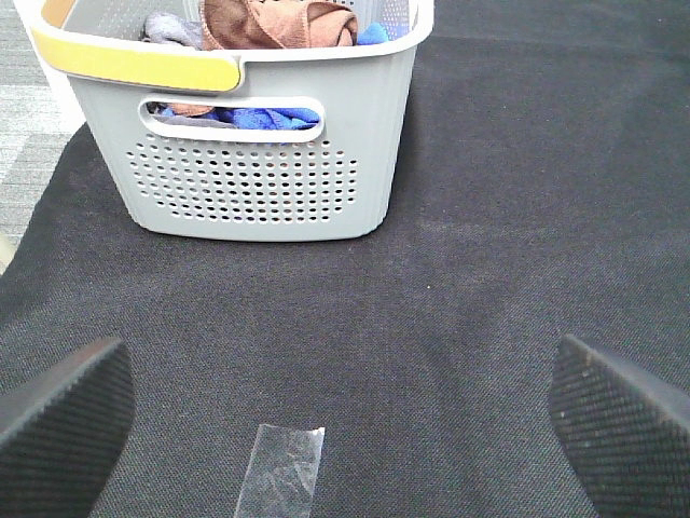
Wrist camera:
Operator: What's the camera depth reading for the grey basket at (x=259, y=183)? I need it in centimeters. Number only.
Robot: 41.1
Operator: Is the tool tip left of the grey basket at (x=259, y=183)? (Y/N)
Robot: N
